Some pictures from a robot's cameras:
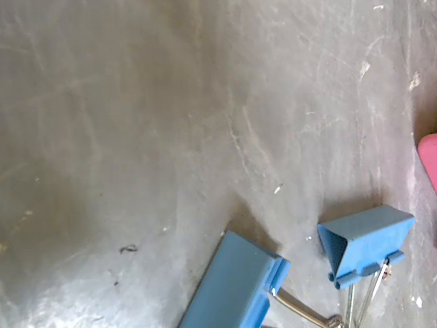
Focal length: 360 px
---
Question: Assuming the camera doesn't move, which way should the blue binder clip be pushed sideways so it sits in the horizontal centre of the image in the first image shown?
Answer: Left.

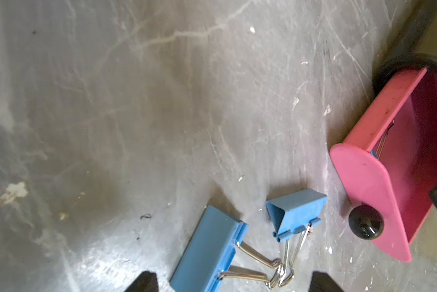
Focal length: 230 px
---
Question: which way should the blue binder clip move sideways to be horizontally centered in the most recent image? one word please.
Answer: Left.

